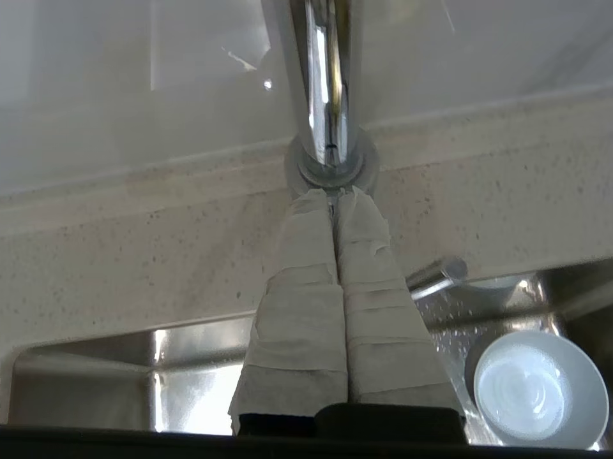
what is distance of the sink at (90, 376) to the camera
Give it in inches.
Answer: About 15.0 in.
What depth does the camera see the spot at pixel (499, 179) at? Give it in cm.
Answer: 29.7 cm, roughly.
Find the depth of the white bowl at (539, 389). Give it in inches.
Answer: 16.9 in or so.
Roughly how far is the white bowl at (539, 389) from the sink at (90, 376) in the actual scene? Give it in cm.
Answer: Just about 44.8 cm.
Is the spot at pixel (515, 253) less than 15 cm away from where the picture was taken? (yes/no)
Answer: No
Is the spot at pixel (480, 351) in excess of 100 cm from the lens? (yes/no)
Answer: No
